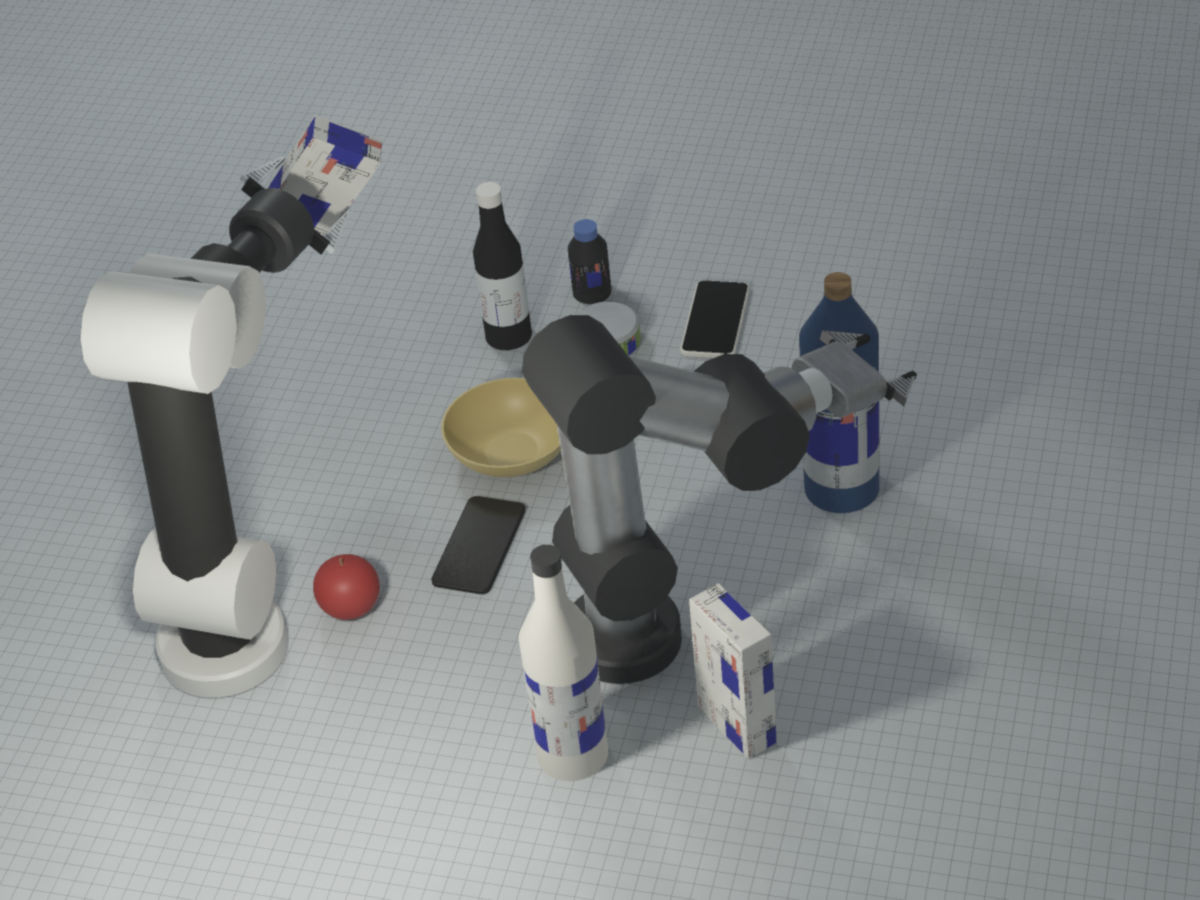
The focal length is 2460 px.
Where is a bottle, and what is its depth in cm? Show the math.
Location: (562, 676)
Opposite edges: (523, 667), (596, 657)
Apparent span = sqrt((596 - 523)^2 + (667 - 657)^2) = 74 px
True span ≈ 7.4 cm
Distance from the camera = focal length * true span / apparent span = 2460 * 7.4 / 74 = 246.0 cm
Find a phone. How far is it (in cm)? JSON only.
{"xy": [478, 545], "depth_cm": 283.9}
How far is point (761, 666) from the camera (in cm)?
250.3
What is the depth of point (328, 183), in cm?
280.3
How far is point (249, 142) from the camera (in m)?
3.478
